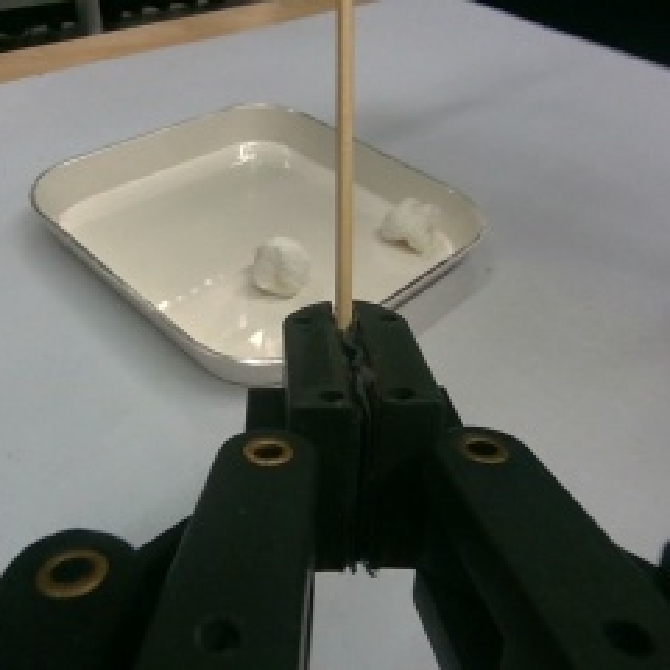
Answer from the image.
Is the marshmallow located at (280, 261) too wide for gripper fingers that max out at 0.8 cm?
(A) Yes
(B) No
A
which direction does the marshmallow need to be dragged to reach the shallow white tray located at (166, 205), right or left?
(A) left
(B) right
A
